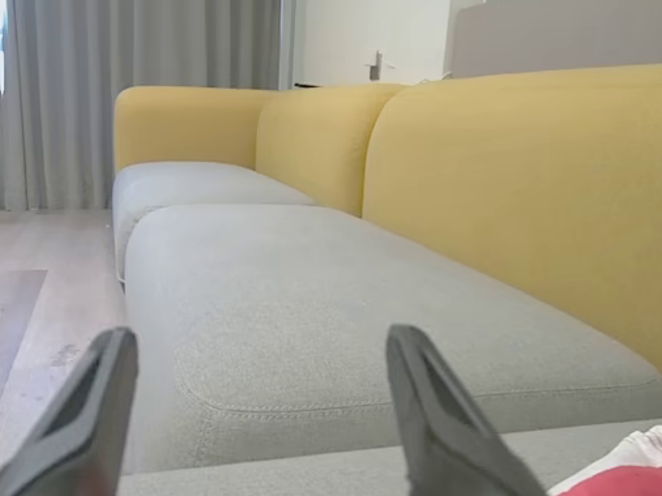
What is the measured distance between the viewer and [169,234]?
1198mm

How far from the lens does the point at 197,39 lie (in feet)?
11.53

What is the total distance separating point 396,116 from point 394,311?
2.935ft

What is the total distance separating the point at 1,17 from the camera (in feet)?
10.38

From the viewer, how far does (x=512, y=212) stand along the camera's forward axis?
42.68 inches

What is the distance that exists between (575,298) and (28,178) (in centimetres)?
315.0

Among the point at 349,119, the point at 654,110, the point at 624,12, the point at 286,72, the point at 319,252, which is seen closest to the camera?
the point at 654,110

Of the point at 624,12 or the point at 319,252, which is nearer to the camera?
the point at 319,252

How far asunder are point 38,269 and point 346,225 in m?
1.35

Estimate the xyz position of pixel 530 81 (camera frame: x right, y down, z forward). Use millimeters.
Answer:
(337, -282, 1151)

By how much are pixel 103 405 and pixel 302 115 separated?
7.011 feet

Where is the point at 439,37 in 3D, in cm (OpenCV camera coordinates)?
(31.1, -61.4, 195.5)

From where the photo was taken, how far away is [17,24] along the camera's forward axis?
3.19 meters

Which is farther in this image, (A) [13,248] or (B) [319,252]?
(A) [13,248]

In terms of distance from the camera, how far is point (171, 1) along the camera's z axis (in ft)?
11.26

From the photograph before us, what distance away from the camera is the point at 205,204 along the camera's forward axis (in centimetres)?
148.5

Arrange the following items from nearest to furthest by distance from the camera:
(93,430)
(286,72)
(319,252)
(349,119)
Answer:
(93,430) < (319,252) < (349,119) < (286,72)

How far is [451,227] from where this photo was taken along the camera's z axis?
1.26 metres

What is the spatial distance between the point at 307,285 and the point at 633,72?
548 millimetres

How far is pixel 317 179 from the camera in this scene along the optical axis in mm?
1966

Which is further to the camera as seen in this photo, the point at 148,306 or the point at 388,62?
the point at 388,62

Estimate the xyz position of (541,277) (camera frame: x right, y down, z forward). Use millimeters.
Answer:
(315, 46, 1004)

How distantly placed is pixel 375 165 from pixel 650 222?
0.88 metres
